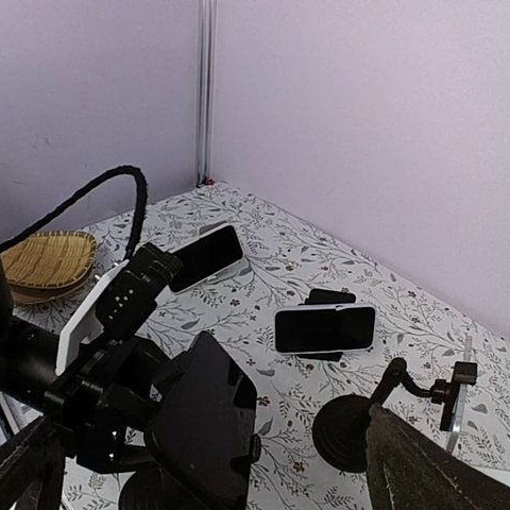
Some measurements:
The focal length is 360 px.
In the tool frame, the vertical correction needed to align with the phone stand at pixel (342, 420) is 10.9 inches down.
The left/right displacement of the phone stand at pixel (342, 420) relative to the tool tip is 6.7 inches right.
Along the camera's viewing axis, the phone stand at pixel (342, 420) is 16.0 inches out.
